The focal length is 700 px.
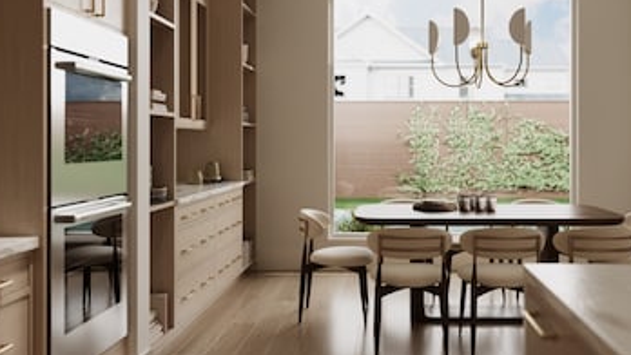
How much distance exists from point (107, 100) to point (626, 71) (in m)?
4.94

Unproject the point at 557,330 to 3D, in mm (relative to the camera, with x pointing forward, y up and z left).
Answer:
(1356, -300, -474)

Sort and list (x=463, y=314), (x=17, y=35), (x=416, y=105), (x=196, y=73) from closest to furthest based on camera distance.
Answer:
(x=17, y=35), (x=463, y=314), (x=196, y=73), (x=416, y=105)

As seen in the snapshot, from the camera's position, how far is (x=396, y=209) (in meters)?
4.96

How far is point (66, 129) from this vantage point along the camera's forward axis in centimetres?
268

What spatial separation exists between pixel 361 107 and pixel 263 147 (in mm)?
1008

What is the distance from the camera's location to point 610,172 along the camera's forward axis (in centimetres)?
628

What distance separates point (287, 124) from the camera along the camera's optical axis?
21.6 ft

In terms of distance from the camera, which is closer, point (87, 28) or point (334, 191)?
point (87, 28)

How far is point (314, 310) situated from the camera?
16.8 ft

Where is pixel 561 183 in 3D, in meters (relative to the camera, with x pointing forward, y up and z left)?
(6.54, -0.06, -2.34)

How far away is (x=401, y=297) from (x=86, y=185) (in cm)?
316

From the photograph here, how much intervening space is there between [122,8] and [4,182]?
1097 mm

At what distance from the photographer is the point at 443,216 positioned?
4481 mm

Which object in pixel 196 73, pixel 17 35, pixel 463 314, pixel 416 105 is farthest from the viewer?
pixel 416 105

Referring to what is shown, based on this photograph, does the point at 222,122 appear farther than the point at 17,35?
Yes

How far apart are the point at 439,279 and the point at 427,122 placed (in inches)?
114

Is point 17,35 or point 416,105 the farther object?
point 416,105

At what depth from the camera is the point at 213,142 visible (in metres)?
5.87

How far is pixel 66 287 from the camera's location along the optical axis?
268 centimetres

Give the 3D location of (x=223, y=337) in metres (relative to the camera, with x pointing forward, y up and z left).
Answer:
(4.47, -0.99, 0.55)

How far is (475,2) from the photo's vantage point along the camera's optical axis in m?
6.43

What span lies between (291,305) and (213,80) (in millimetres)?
1947
